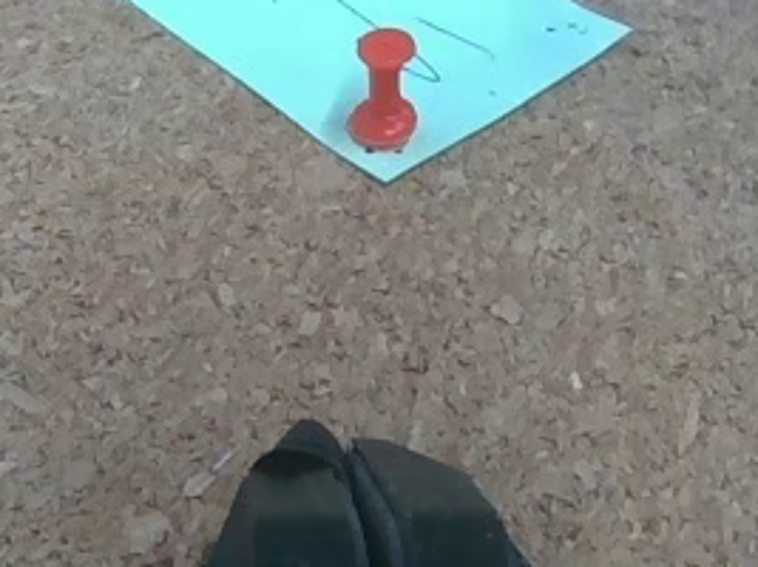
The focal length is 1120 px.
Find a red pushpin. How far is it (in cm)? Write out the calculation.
Position in the image: (387, 89)
Edge pixels: (383, 26), (383, 151)
Size in pixels = 151 - 26 = 125 px
Physical size ≈ 1.5 cm
Distance from the camera = focal length · physical size / size in pixels = 1120 · 1.5 / 125 = 13.4 cm
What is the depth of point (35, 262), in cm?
12.3
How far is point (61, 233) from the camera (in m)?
0.126
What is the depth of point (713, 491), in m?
0.111
